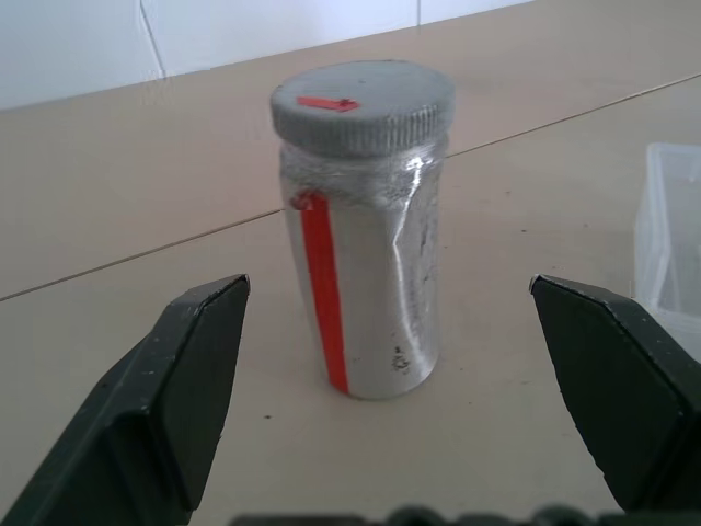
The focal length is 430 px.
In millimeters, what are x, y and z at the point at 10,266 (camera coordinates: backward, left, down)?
(-251, 200, 1)

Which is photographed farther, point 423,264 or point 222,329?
point 423,264

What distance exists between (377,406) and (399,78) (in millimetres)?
111

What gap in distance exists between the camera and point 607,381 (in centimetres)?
7.4

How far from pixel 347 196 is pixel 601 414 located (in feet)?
0.255

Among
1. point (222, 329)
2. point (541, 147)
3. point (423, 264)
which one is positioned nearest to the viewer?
point (222, 329)

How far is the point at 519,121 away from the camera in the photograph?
361 millimetres

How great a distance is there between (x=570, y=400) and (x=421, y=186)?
65 mm

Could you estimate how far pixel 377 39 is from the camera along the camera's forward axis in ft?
2.112

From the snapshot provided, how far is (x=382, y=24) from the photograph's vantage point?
672 mm

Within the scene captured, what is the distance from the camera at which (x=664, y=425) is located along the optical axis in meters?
0.062

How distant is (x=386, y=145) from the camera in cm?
11.1

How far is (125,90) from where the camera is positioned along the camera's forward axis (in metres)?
0.544

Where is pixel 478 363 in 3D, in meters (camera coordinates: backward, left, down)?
(-0.170, -0.050, 0.039)

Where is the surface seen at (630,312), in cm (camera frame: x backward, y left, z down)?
(-7.5, -4.9, 0.8)

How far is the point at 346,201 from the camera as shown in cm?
12.0

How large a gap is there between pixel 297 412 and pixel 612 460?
0.108m

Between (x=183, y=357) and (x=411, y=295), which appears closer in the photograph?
(x=183, y=357)

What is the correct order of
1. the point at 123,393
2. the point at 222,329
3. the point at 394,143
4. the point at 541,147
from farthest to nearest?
1. the point at 541,147
2. the point at 394,143
3. the point at 222,329
4. the point at 123,393

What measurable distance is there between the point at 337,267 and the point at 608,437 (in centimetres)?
8.3

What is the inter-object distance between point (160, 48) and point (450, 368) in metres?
0.583

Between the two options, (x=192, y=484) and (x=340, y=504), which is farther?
(x=340, y=504)

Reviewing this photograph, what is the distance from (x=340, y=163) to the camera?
0.114 meters
